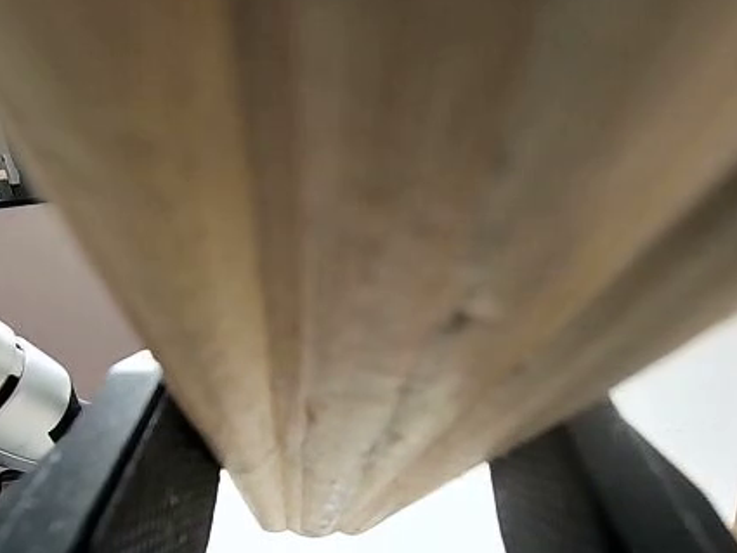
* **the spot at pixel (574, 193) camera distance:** 2.5 in
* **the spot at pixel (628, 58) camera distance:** 2.4 in
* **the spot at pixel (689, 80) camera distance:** 2.5 in
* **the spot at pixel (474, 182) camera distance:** 2.5 in
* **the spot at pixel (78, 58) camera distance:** 2.4 in
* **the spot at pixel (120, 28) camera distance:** 2.4 in
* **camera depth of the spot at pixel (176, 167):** 2.5 in
